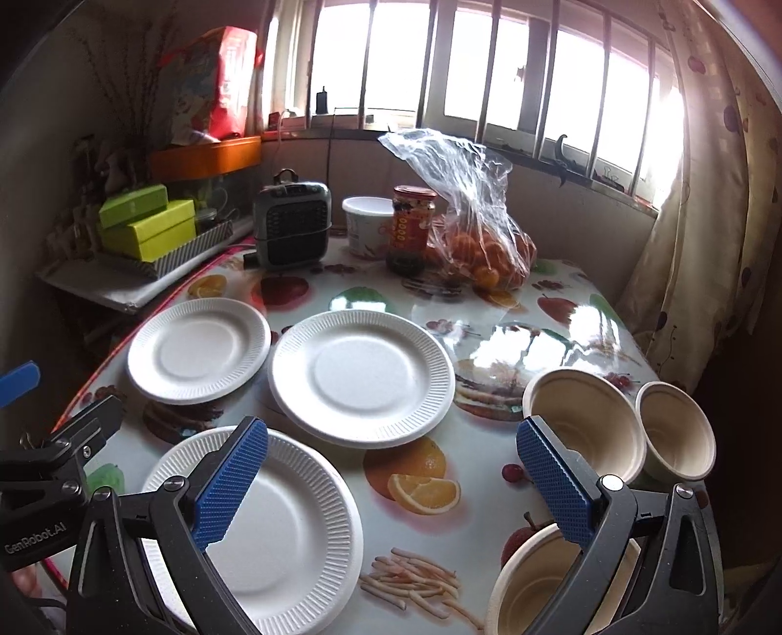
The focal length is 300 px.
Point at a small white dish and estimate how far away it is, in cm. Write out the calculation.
Location: (362, 378)
Edges: (271, 361), (453, 395)
Apparent span = sqrt((453 - 271)^2 + (395 - 361)^2) = 185 px
True span: about 17.0 cm
Distance from the camera = focal length * true span / apparent span = 300 * 17.0 / 185 = 27.6 cm
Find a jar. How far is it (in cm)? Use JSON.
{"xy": [414, 203], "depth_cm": 40.1}
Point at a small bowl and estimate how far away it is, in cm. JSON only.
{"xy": [536, 569], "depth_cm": 13.6}
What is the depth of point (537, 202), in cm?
58.4
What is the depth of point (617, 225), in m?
0.557
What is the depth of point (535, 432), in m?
0.092
